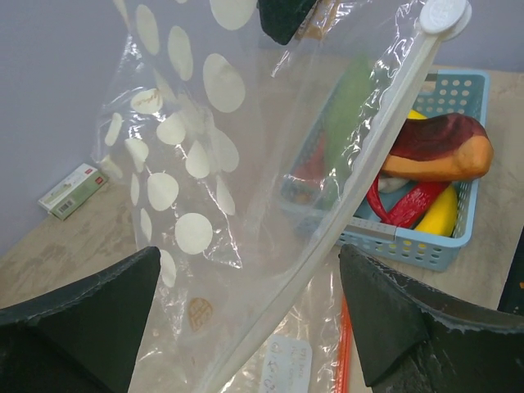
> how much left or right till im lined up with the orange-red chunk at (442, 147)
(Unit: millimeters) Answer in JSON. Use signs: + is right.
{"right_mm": 206}
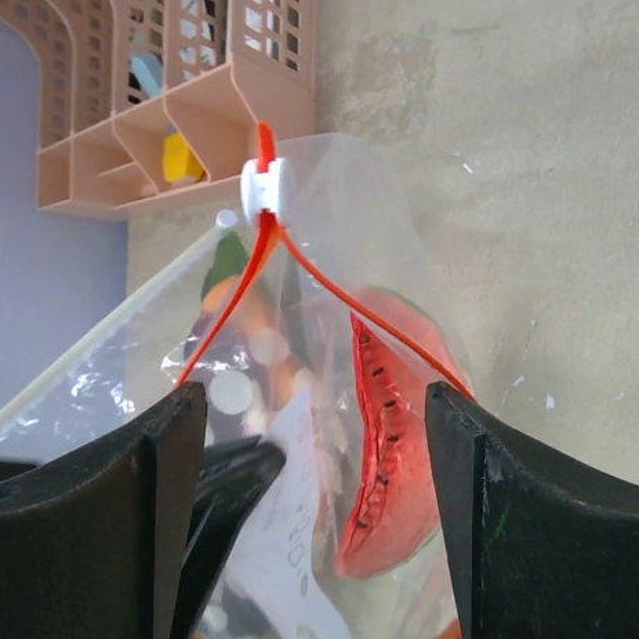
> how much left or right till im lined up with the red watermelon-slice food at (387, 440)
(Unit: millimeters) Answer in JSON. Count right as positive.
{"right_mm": 34}
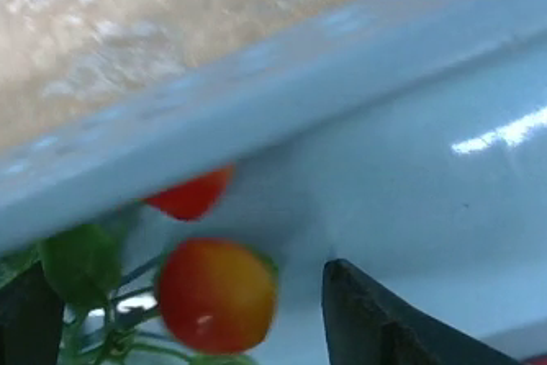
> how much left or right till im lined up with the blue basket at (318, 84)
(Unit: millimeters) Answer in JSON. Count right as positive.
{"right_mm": 11}
